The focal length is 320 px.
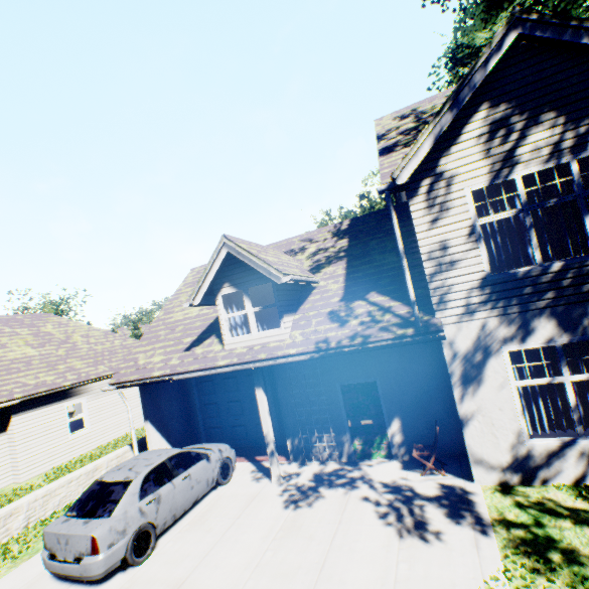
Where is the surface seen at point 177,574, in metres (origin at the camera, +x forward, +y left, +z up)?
(6.08, 2.22, -5.33)

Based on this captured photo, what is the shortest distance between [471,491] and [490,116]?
7961 millimetres

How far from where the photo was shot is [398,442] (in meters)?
8.80

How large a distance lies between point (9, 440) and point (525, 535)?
18.0 metres

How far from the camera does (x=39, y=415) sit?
14.3m

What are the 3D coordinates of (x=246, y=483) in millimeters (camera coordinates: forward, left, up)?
(9148, 1377, -5408)

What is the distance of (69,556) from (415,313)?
28.0 ft

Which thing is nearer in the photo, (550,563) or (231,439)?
(550,563)

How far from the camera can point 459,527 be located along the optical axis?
19.1ft

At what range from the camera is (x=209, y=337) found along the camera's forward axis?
10547 millimetres

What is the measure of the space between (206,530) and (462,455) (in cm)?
648

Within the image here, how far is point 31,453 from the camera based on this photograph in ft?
45.1

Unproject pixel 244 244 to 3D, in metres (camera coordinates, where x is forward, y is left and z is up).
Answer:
(9.35, 1.46, 1.45)

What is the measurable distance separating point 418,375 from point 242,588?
19.6 ft

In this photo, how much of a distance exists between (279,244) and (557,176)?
9659 mm

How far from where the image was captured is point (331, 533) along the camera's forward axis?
636 centimetres

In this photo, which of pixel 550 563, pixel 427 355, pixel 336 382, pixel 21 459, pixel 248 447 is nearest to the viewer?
pixel 550 563

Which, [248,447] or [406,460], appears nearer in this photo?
[406,460]

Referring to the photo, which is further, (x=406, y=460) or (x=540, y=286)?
(x=406, y=460)

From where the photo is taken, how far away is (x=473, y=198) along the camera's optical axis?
7.35 meters

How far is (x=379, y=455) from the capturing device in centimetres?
904

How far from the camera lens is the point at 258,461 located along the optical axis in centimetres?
1051

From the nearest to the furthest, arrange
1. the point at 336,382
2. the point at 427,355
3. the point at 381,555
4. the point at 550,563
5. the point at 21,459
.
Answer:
the point at 550,563, the point at 381,555, the point at 427,355, the point at 336,382, the point at 21,459
